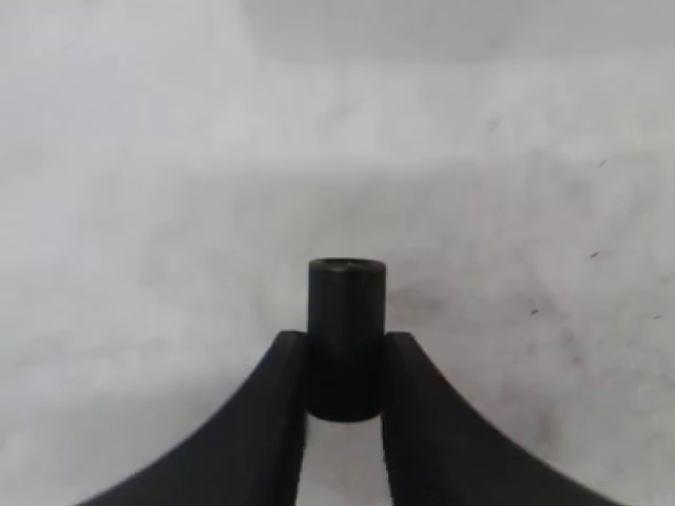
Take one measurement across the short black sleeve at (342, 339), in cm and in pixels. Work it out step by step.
Actual size ≈ 1.6 cm
Endpoints: (308, 339), (383, 341)
Size in the image = √((383 − 308)² + (341 − 339)²) = 75 px
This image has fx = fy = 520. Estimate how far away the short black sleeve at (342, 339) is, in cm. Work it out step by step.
Distance from the camera = focal length × actual size ÷ size in the image = 520 × 1.6 ÷ 75 = 11.1 cm
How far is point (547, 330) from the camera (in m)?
0.171
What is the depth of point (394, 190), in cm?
16.3
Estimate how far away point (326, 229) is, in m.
0.159
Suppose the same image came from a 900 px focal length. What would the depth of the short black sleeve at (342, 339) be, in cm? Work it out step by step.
Distance from the camera = focal length × actual size ÷ size in the image = 900 × 1.6 ÷ 75 = 19.2 cm
